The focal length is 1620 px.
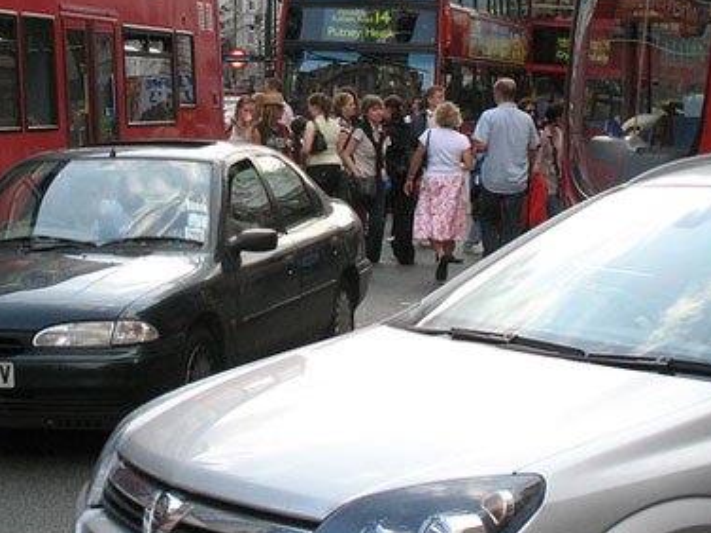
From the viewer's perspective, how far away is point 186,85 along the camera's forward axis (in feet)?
53.3

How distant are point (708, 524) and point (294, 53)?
840 inches

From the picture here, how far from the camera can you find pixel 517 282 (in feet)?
15.8

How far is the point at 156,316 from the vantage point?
7.31 meters

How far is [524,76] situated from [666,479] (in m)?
30.0

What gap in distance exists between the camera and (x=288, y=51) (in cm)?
2452

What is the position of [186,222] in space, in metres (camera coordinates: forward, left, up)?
(8.39, 0.88, 0.23)

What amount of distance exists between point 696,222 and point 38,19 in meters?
8.77

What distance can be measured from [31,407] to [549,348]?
3.50 m

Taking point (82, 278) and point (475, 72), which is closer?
point (82, 278)

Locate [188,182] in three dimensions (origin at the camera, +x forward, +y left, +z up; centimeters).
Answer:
(865, 90, 45)

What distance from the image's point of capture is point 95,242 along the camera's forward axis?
8309mm

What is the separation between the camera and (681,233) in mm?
4614

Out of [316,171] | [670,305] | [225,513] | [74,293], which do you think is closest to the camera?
[225,513]

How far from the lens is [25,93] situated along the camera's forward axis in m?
12.4

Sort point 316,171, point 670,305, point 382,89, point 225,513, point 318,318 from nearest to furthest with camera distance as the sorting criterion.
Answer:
1. point 225,513
2. point 670,305
3. point 318,318
4. point 316,171
5. point 382,89

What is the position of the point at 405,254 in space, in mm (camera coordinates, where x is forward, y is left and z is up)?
(17719, -534, 138)

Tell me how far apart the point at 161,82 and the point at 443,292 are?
35.1 feet

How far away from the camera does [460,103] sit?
26.0 metres

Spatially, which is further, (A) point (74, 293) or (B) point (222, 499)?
(A) point (74, 293)

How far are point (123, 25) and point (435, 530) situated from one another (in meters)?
11.4

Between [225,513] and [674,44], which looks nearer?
[225,513]

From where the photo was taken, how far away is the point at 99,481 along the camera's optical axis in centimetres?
414
